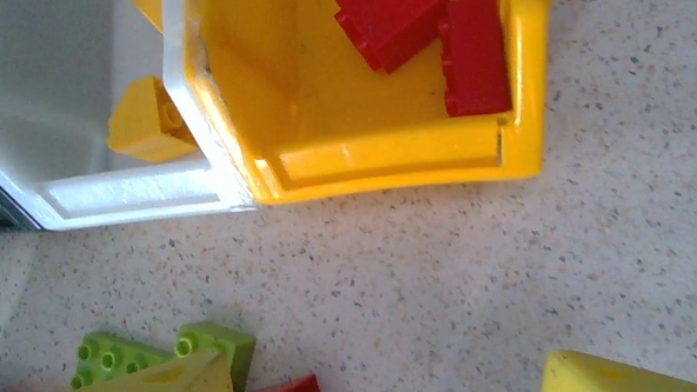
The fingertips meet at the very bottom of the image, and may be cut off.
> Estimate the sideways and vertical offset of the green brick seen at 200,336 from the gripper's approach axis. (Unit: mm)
The sideways and vertical offset from the gripper's axis to the green brick seen at 200,336 is 85 millimeters left and 78 millimeters down.
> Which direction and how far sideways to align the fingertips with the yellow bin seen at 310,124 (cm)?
Roughly 3.6 centimeters left for the yellow bin seen at 310,124.
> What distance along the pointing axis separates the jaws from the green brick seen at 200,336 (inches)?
About 3.8 inches, forward only.
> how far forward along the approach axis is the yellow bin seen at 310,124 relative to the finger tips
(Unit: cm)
Something like 15.5 centimeters.
